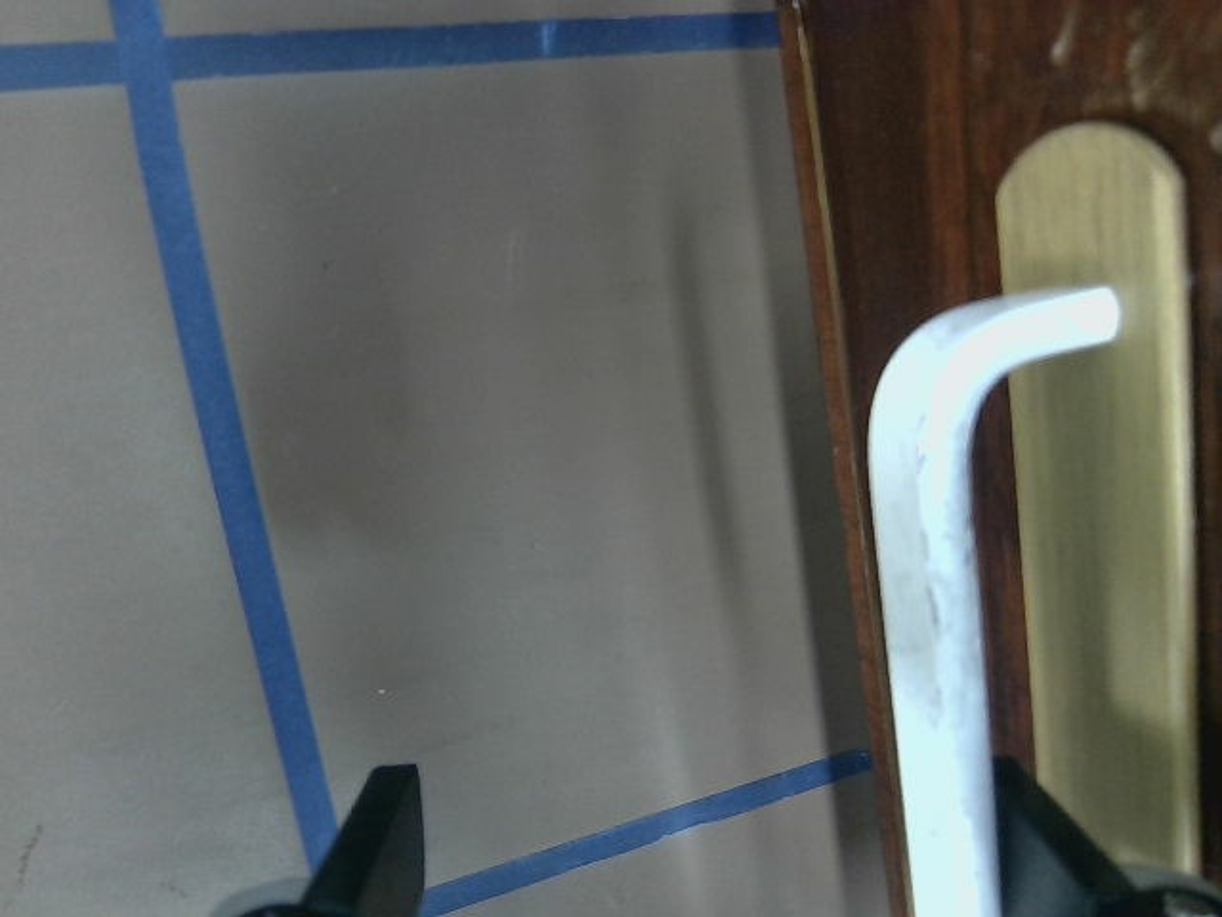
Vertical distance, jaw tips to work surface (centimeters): 11.3
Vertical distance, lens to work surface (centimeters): 25.1
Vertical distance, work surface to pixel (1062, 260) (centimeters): 13.3
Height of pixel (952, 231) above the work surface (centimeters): 8.9
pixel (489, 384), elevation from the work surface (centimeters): 0.0
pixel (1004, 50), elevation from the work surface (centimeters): 10.9
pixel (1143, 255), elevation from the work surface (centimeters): 14.7
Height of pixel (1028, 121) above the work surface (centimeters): 11.5
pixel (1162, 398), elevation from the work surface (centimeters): 15.1
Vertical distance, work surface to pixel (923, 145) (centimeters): 8.0
